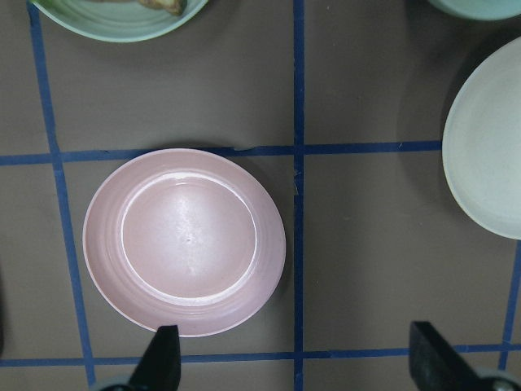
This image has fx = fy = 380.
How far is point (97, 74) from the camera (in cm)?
35.9
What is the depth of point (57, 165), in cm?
38.2
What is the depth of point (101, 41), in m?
0.35
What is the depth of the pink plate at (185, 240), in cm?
38.8
